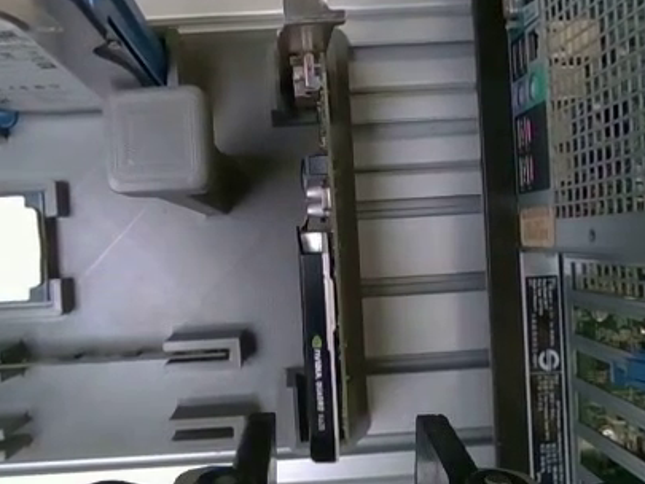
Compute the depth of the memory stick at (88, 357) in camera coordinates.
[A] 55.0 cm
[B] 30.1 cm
[B]
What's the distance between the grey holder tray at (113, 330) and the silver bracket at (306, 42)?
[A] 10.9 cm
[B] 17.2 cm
[B]
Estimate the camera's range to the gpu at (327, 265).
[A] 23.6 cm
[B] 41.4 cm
[A]
